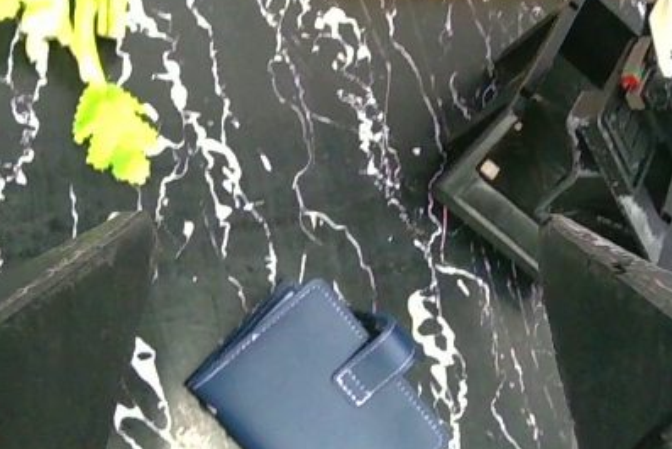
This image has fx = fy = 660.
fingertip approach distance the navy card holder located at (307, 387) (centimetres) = 3.2
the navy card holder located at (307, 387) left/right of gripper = left
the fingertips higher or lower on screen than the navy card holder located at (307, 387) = higher
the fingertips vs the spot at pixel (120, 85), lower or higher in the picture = lower
